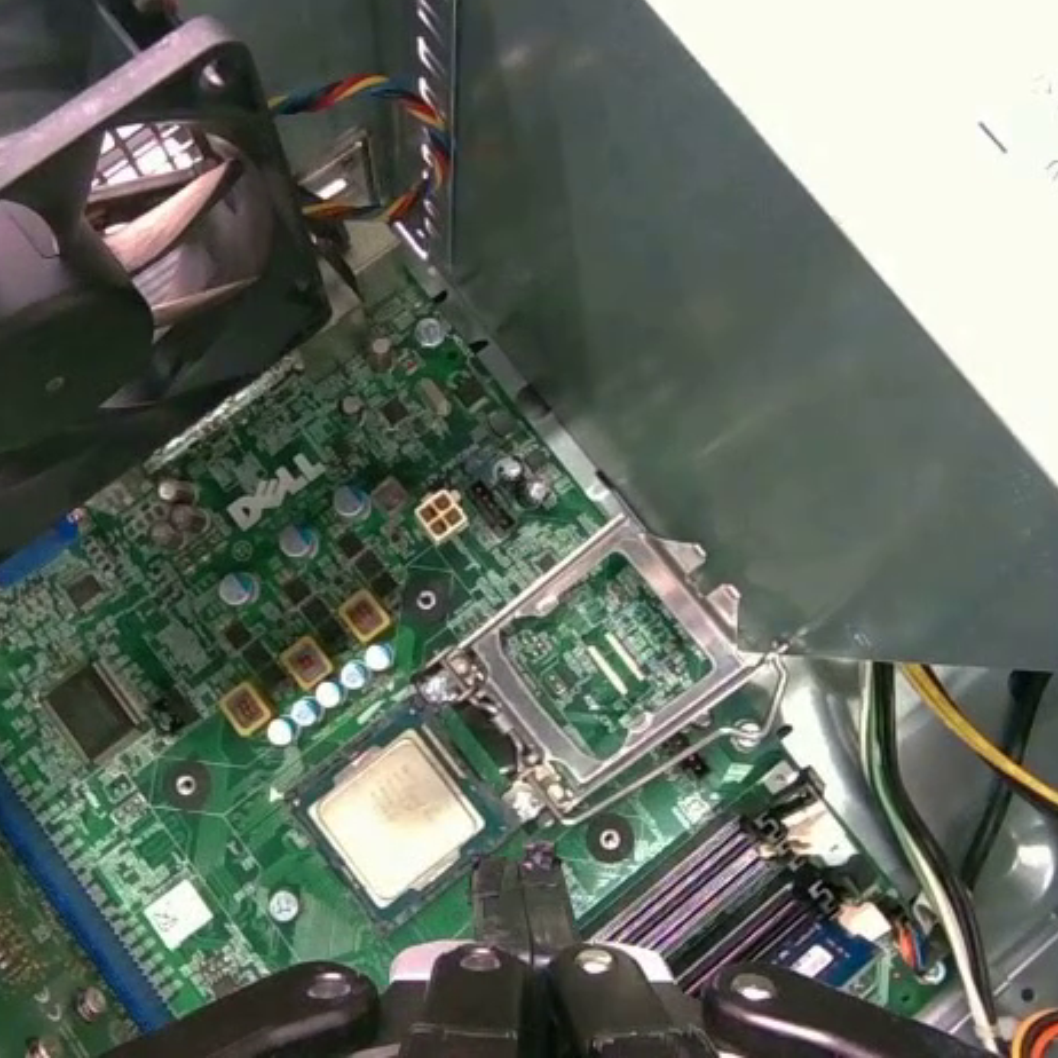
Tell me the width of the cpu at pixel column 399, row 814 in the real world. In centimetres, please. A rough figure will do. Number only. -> 3
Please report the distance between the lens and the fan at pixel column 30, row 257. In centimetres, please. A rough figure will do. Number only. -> 12
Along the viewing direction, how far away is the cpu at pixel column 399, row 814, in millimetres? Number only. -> 219
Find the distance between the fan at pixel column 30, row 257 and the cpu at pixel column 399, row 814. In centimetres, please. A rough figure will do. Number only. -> 15
